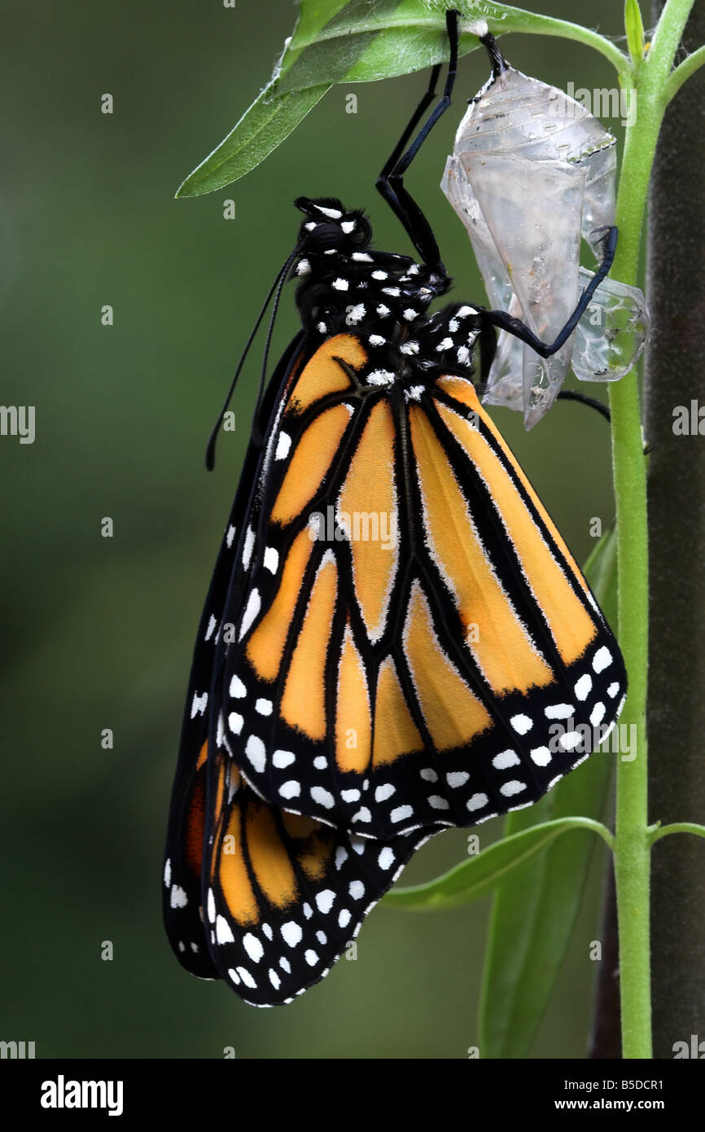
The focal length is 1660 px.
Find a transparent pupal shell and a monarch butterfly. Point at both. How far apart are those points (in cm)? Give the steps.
Transparent pupal shell: pixel (530, 217), depth ≈ 11.5 cm
Monarch butterfly: pixel (367, 618), depth ≈ 13.3 cm
Gap in the image plane ≈ 3.0 cm
Depth gap = 13.3 - 11.5 = 1.8 cm
Total distance = sqrt(gap in the image plane^2 + depth gap^2) = sqrt(3.0^2 + 1.8^2) = 3.5 cm
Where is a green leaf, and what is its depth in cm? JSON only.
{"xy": [542, 884], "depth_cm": 13.8}
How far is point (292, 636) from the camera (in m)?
0.131
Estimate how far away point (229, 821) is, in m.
0.130
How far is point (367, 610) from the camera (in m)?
0.132
